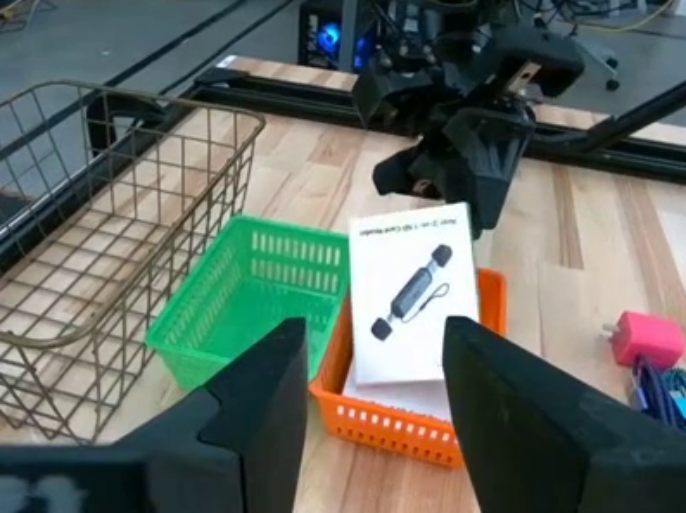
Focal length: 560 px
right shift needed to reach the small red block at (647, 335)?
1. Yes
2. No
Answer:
1
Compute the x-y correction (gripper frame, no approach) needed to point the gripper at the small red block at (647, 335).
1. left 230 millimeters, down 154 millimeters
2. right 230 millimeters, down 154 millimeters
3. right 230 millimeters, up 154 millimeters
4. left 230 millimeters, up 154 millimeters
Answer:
2
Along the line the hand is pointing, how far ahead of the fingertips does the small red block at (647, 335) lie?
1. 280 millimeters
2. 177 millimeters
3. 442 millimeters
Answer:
1
